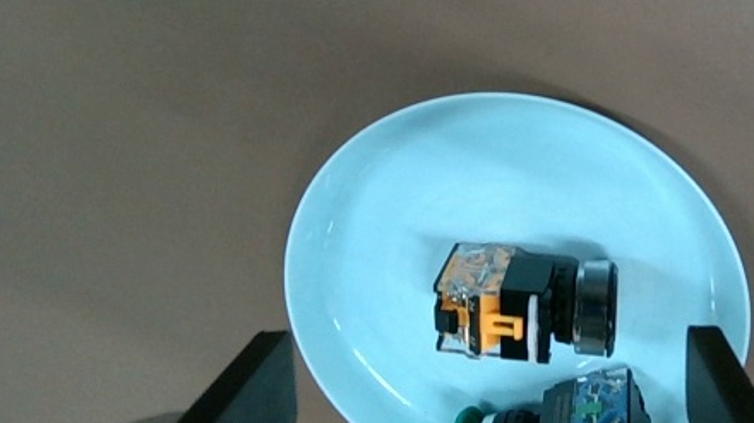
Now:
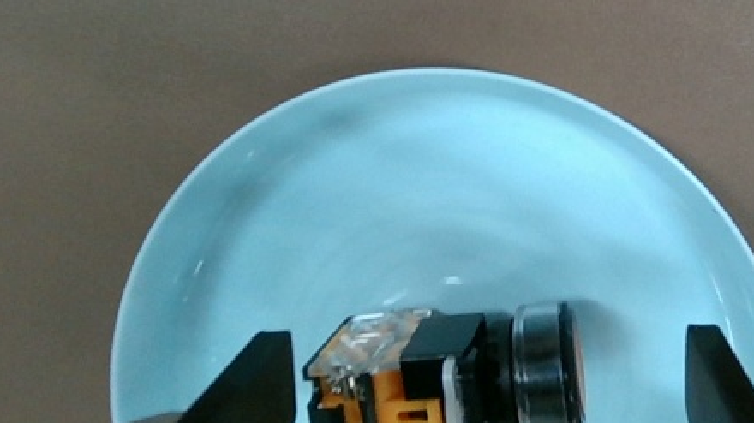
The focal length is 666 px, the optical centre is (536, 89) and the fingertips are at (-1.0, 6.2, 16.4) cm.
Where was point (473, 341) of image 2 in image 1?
[549, 284]
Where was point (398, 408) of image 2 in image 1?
[494, 318]
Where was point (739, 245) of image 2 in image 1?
[726, 238]
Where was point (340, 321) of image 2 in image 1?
[450, 247]
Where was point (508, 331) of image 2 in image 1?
[572, 277]
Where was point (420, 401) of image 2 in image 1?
[510, 317]
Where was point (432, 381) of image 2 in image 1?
[520, 307]
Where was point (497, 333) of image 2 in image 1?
[565, 277]
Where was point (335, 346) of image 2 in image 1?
[451, 269]
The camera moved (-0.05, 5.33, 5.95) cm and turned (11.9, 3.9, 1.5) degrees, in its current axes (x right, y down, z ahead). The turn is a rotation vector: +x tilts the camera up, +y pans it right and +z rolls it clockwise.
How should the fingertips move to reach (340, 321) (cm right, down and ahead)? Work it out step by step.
In image 1: (450, 247)
Lens distortion: small
With the camera's turn undone = (450, 247) rotated by (-11.9, -3.9, -1.5) degrees = (401, 409)
Shift in y = 409 - 321 = 88 px
Pixels from centre = 409 - 89 = 320 px
Depth = (focal length * move down - pixels from centre * move ahead) / shift = (666 * 5.33 - 320 * 5.95) / 88 = (3549.78 - 1904) / 88 = 1645.78 / 88 = 18.7 cm
Right of the camera = (x - centre x) * depth / focal length = (340 - 536) * 18.7 / 666 = -5.5 cm
Down from the camera = (y - centre y) * depth / focal length = (321 - 89) * 18.7 / 666 = 6.5 cm
From the fingertips = (right, down, depth) - fingertips = (-5.5, 6.5, 18.7) - (-1.0, 6.2, 16.4) = (-4.5, 0.3, 2.3) cm
Between the fingers? no
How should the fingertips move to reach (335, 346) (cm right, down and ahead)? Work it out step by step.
In image 1: (451, 269)
Lens distortion: small
With the camera's turn undone = (451, 269) rotated by (-11.9, -3.9, -1.5) degrees = (402, 435)
Shift in y = 435 - 346 = 89 px
Pixels from centre = 435 - 89 = 346 px
Depth = (focal length * move down - pixels from centre * move ahead) / shift = (666 * 5.33 - 346 * 5.95) / 89 = (3549.78 - 2058.7) / 89 = 1491.08 / 89 = 16.8 cm
Right of the camera = (x - centre x) * depth / focal length = (335 - 536) * 16.8 / 666 = -5.1 cm
Down from the camera = (y - centre y) * depth / focal length = (346 - 89) * 16.8 / 666 = 6.5 cm
From the fingertips = (right, down, depth) - fingertips = (-5.1, 6.5, 16.8) - (-1.0, 6.2, 16.4) = (-4.1, 0.3, 0.4) cm
Between the fingers? maybe
